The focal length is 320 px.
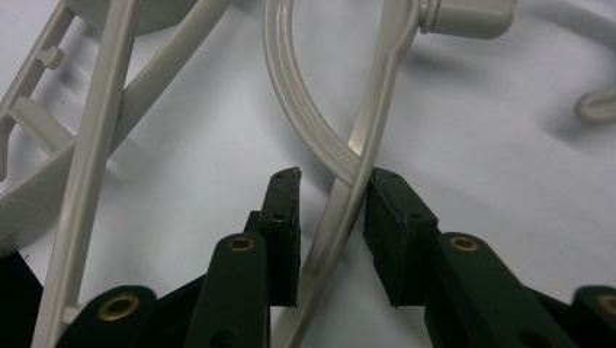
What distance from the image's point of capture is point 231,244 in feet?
0.216

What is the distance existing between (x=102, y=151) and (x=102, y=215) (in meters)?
0.048

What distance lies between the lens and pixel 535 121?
0.109 metres

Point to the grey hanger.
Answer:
[342,210]

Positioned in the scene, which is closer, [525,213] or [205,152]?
[525,213]

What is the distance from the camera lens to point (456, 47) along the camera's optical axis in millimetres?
121

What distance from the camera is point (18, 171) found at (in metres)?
0.137

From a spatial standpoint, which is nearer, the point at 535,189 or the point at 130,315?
the point at 130,315

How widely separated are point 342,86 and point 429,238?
7.5 cm

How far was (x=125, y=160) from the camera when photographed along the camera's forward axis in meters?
0.130

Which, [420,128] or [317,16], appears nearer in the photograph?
[420,128]

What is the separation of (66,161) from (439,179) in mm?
129

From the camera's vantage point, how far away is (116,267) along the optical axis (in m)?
0.117

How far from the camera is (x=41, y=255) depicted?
4.80 inches

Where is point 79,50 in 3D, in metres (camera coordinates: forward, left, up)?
(0.152, 0.111, 0.060)

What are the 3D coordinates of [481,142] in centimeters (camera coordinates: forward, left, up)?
(11.0, -6.1, 1.1)

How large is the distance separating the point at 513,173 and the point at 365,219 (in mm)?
56

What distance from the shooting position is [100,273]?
117mm
